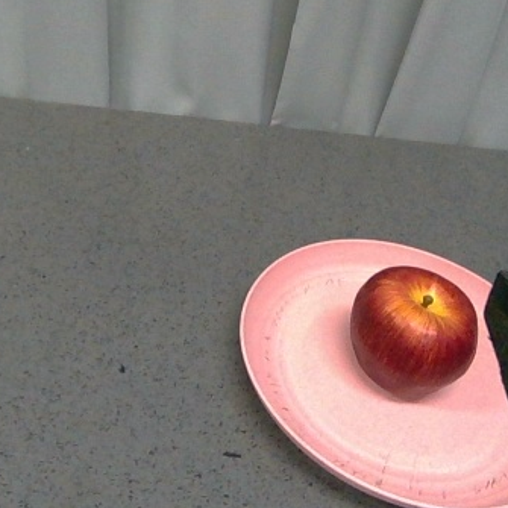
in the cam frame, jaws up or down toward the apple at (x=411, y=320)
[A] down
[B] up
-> A
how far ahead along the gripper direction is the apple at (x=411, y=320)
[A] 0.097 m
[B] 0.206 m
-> B
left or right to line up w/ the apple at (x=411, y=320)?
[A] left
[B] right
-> B
